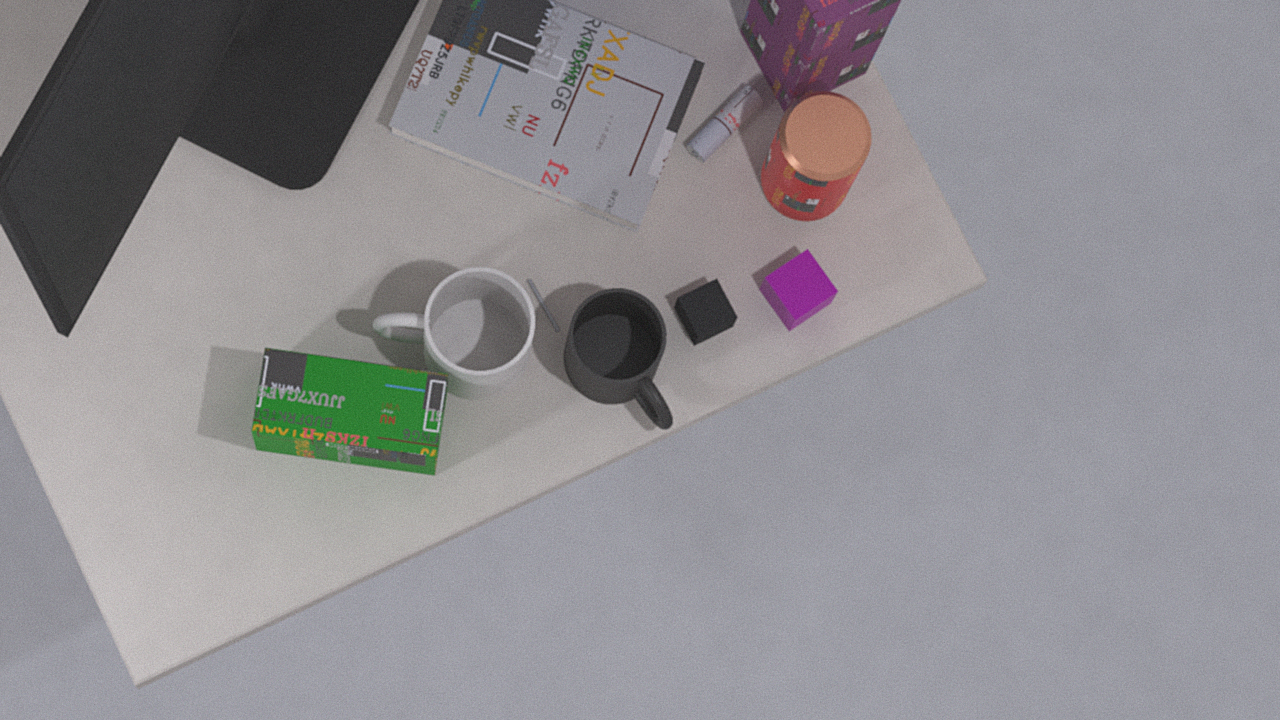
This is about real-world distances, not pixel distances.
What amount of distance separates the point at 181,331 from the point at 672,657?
0.880 metres

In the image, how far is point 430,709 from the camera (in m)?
2.912

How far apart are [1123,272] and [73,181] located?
1464mm

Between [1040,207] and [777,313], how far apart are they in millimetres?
891

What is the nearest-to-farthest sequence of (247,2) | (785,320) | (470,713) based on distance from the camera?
1. (247,2)
2. (785,320)
3. (470,713)

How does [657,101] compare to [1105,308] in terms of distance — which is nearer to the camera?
[657,101]

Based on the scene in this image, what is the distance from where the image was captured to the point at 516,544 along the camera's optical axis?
2.951 meters

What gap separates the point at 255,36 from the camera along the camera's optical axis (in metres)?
2.225

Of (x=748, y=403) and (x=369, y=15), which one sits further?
(x=748, y=403)

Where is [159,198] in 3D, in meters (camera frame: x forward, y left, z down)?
(2.220, 0.352, -0.118)

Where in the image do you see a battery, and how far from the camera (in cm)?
[724, 124], 224.5 cm

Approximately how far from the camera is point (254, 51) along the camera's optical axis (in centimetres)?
223.8

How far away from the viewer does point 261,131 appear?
222.6 centimetres

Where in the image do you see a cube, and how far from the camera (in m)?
[705, 312], 2.199 m

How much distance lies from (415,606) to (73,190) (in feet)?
3.709

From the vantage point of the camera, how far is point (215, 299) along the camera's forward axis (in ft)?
7.242

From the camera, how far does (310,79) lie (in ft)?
7.339

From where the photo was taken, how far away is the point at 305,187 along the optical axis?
2224 mm

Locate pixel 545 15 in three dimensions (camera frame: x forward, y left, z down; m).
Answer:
(2.247, 0.070, -0.255)
